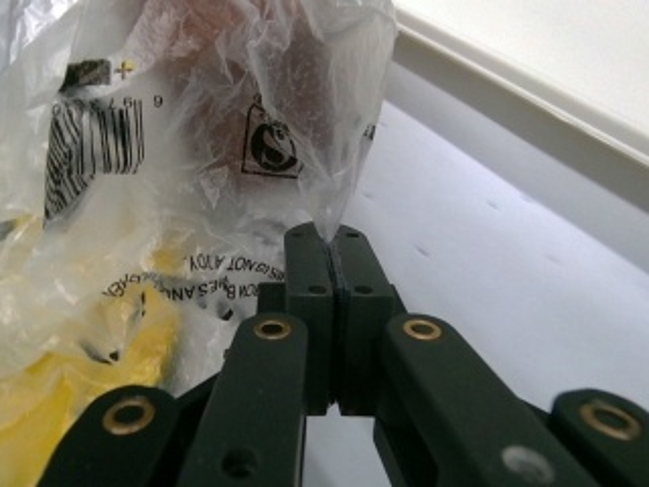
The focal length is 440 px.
1. Out of pixel (x=286, y=394) and pixel (x=623, y=256), which is closer in?
(A) pixel (x=623, y=256)
(B) pixel (x=286, y=394)
B
2. Out of pixel (x=542, y=335) and pixel (x=639, y=21), which is closer in?
(A) pixel (x=542, y=335)
(B) pixel (x=639, y=21)
A
3. Estimate how far from the lens pixel (x=78, y=392) is.
(A) 171 mm
(B) 95 mm
(C) 310 mm
B
4. the depth at pixel (x=1, y=384)?
(A) 95 mm
(B) 44 mm
(C) 205 mm
A
5. Tell me if pixel (x=323, y=327) is beyond 200 mm from the camera.
(A) Yes
(B) No
B
6. Q: distance between pixel (x=542, y=335) and pixel (x=1, y=384)?
(A) 133 mm
(B) 71 mm
A
7. Can you measure pixel (x=623, y=256) to pixel (x=639, y=21)?
(A) 106 mm
(B) 57 mm
(C) 197 mm
(D) 365 mm
A
8. How far off is pixel (x=78, y=392) from pixel (x=286, y=394)?
(A) 65 mm
(B) 41 mm
(C) 25 mm
(D) 104 mm
A
